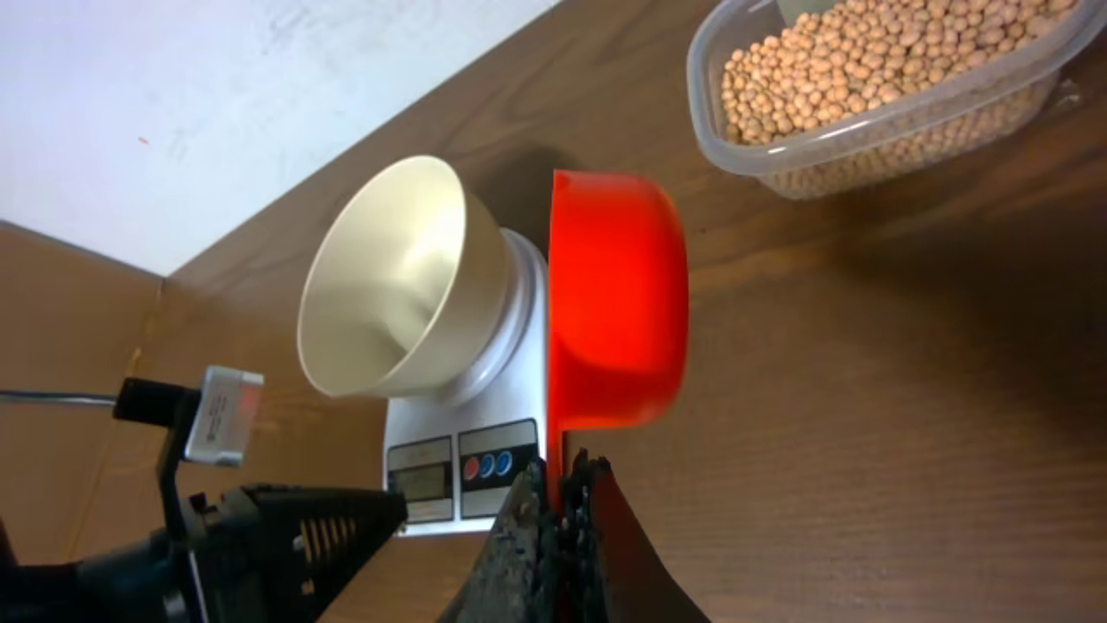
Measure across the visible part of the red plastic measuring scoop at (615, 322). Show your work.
Physical size ≈ 2.4 cm
Edge pixels: (550, 322), (687, 322)
Size in pixels = 687 - 550 = 137 px
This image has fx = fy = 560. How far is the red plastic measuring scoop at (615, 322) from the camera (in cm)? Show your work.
Distance from the camera = focal length × physical size / size in pixels = 560 × 2.4 / 137 = 9.8 cm
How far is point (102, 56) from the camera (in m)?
0.570
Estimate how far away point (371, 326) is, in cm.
42.5
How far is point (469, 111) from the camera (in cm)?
55.4
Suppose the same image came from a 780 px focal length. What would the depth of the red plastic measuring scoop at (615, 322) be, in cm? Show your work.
Distance from the camera = focal length × physical size / size in pixels = 780 × 2.4 / 137 = 13.7 cm
